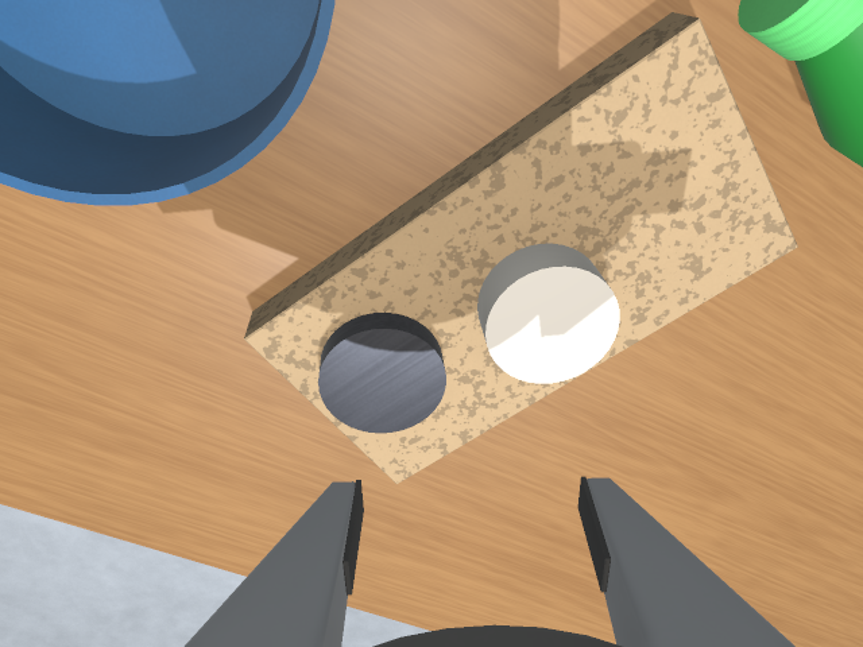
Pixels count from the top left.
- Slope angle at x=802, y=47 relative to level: 60 deg
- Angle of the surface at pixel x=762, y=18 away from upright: 0 deg
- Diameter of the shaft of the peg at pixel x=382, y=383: 4 centimetres
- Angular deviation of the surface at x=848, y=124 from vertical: 17 deg
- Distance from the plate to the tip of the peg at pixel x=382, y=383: 1 centimetre
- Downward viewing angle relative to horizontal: 59 deg
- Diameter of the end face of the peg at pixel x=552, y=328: 4 centimetres
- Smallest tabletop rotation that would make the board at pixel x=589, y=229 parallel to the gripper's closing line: 34 deg
